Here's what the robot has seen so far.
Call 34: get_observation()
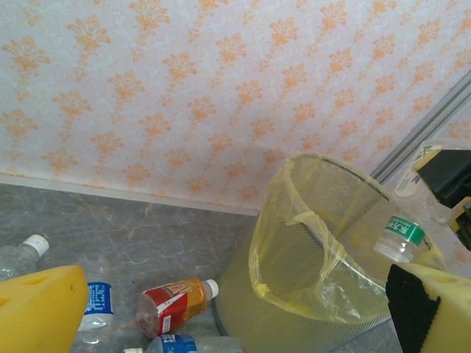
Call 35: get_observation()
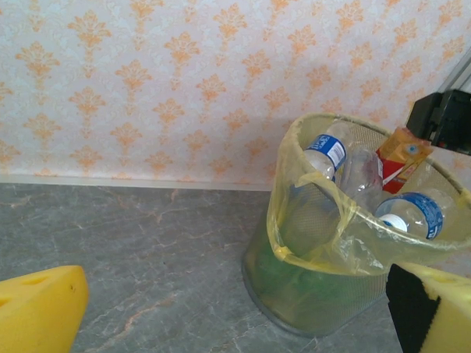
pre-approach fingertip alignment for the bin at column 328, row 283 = 12 cm to the right, 23 cm down
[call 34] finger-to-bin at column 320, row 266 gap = 26 cm
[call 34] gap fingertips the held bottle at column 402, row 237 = 34 cm
